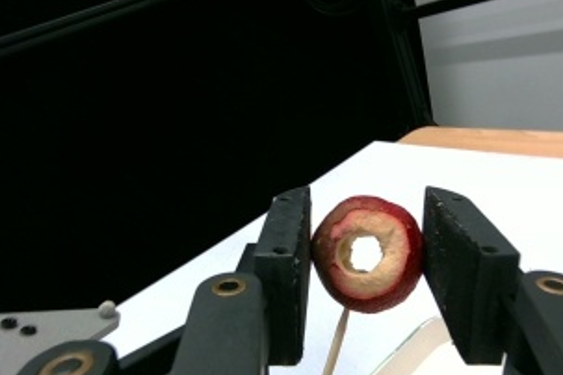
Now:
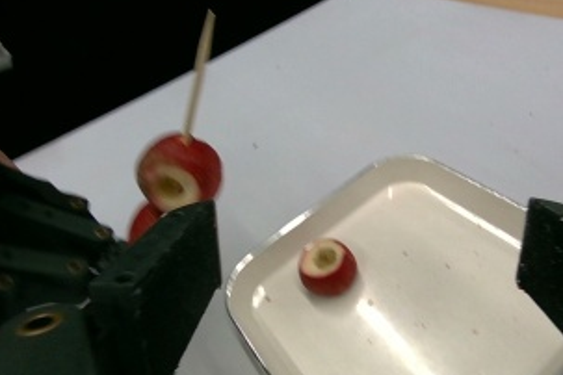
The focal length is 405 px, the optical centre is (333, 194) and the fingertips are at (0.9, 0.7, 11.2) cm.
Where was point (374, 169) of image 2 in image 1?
[423, 331]
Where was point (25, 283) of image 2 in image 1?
out of view
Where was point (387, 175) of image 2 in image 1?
[436, 335]
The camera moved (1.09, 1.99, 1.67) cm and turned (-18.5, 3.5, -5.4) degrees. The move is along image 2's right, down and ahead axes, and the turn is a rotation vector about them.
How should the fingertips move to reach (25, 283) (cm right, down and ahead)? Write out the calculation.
In image 1: out of view, so can't triangulate
Depth by eye ≈ 15.2 cm
Right of the camera ≈ -11.7 cm
Down from the camera ≈ 3.4 cm
Offset = (right, down, depth) - fingertips = (-11.7, 3.4, 15.2) - (0.9, 0.7, 11.2) = (-12.6, 2.7, 4.0) cm
Would closing now pinch that exact spot? no
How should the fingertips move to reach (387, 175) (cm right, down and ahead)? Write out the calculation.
In image 1: (436, 335)
Lens distortion: small
Corrected for the turn = (436, 335) rotated by (18.5, -3.5, 5.4) degrees = (398, 205)
Disparity in y = 205 - 175 = 30 px
Pixels from centre = 205 - 194 = 11 px
Depth = (focal length × move down - pixels from centre × move ahead) / disparity = (405 × 1.99 - 11 × 1.67) / 30 = (805.95 - 18.37) / 30 = 787.58 / 30 = 26.3 cm
Right of the camera = (x - centre x) × depth / focal length = (387 - 333) × 26.3 / 405 = 3.5 cm
Down from the camera = (y - centre y) × depth / focal length = (175 - 194) × 26.3 / 405 = -1.2 cm
Offset = (right, down, depth) - fingertips = (3.5, -1.2, 26.3) - (0.9, 0.7, 11.2) = (2.6, -1.9, 15.1) cm
Would closing now pinch that exact spot? no
